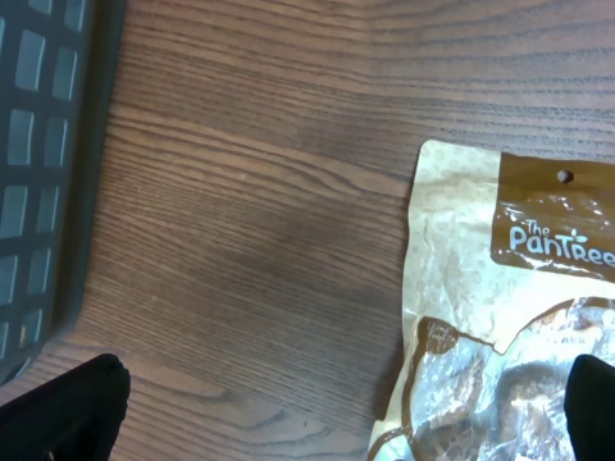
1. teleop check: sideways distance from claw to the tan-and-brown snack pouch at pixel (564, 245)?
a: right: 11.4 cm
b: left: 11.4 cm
a
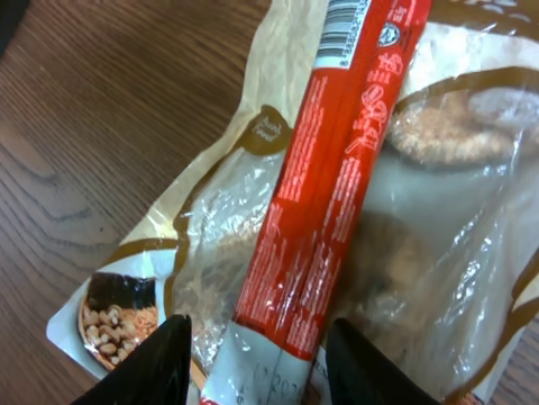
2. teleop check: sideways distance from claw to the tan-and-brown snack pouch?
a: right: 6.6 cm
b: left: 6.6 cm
a
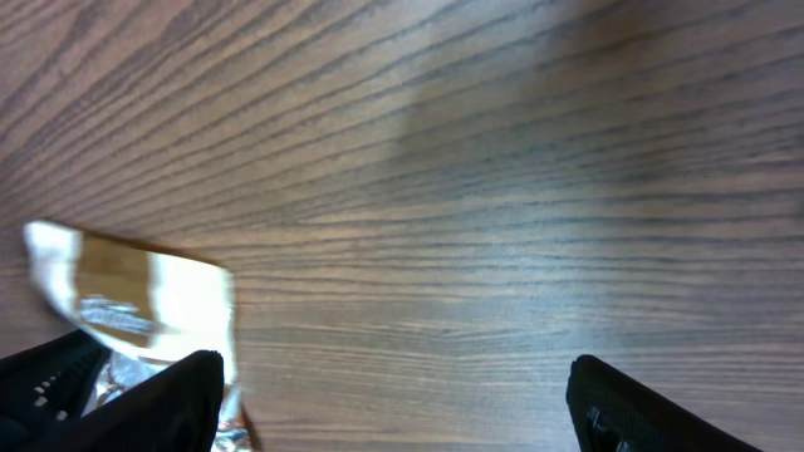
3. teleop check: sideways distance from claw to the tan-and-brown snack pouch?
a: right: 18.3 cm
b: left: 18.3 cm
b
